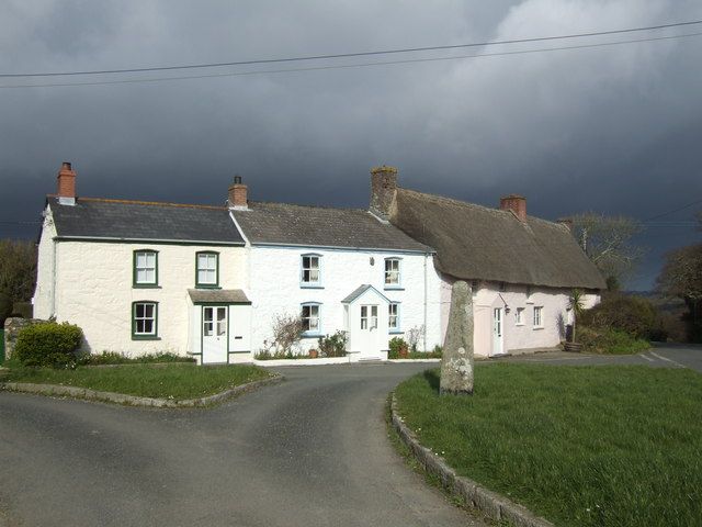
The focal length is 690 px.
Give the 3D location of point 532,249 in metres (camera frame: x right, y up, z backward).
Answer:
(10.62, 0.80, -40.19)

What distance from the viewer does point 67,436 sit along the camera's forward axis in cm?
1109

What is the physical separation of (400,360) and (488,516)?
2197 cm

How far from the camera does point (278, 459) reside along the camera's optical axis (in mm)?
9602

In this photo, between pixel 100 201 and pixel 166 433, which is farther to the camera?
pixel 100 201

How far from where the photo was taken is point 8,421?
1252cm

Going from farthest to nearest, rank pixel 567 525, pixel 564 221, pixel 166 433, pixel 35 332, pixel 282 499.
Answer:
pixel 564 221
pixel 35 332
pixel 166 433
pixel 282 499
pixel 567 525

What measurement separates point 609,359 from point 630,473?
24632mm

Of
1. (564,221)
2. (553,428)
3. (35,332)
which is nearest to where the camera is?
(553,428)

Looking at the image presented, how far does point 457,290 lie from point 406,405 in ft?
8.41

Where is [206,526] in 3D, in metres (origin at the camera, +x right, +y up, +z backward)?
(-1.43, -2.60, -6.81)

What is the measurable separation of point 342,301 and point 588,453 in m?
21.1

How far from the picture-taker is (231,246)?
89.2 feet

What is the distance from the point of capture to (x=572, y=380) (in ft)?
52.8

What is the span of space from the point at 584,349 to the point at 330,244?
16.2 m

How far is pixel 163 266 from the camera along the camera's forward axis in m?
25.8

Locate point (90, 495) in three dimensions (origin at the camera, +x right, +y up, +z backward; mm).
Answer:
(-2969, -2644, -7832)

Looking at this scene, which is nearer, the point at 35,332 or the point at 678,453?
the point at 678,453

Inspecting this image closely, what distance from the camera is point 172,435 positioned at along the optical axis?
37.1 feet

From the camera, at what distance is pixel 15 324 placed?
22.9m

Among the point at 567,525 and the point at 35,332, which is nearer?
the point at 567,525

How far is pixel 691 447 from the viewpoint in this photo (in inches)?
336

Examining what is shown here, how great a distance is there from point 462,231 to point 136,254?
17528 mm
